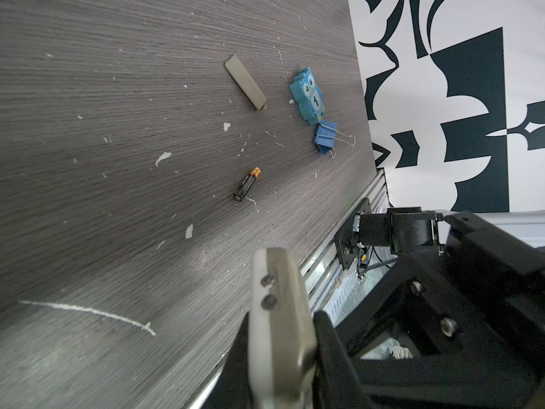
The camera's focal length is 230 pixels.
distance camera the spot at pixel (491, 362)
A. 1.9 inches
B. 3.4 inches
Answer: B
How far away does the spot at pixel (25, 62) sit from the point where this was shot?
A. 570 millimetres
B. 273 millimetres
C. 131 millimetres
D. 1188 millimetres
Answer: C
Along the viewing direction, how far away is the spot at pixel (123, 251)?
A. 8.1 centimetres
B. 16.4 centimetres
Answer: B
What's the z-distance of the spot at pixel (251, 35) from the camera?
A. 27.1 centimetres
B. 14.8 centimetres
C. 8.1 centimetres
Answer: A
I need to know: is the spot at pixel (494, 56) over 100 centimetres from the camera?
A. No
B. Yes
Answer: A
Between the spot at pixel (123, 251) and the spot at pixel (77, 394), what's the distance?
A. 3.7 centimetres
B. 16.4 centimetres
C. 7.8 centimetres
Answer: C
